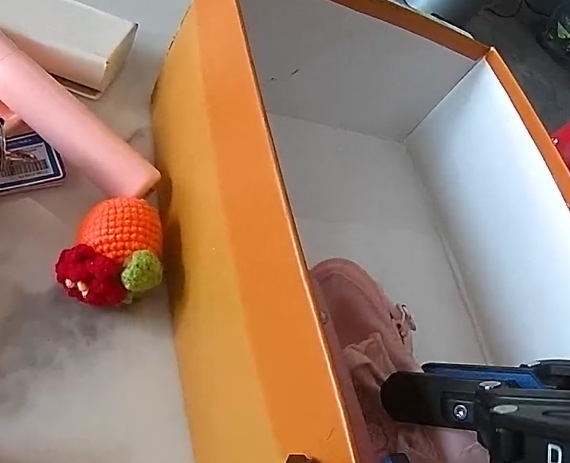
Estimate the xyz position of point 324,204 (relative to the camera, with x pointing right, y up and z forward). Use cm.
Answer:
(2.5, 1.7, 36.1)

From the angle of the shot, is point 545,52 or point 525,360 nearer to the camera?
point 525,360

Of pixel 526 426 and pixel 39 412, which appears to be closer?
pixel 526 426

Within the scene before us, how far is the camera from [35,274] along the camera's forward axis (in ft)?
0.816

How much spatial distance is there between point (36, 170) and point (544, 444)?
0.261m

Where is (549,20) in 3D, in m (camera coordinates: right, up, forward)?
(1.161, 1.025, 2.305)

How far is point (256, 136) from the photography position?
0.200 meters

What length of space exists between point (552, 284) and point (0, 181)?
1.009 ft

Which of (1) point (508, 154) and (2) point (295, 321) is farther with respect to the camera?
(1) point (508, 154)

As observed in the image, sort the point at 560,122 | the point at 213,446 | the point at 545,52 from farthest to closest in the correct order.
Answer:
the point at 545,52, the point at 560,122, the point at 213,446

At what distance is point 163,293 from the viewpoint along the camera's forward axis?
27.3cm

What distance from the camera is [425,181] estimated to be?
16.59 inches

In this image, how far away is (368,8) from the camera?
1.068 feet

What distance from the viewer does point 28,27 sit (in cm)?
29.9

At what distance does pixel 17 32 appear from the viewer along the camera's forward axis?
0.295 m

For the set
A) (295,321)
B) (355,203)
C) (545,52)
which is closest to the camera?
(295,321)

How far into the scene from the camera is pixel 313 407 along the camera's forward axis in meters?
0.150

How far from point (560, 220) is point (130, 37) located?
11.28 inches

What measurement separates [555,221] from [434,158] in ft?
0.400

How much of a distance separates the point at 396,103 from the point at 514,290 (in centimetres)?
15.8

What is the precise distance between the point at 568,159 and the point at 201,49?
13.01 inches

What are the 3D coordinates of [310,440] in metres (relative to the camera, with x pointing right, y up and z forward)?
(0.006, -0.057, 0.150)

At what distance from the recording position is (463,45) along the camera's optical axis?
1.181ft
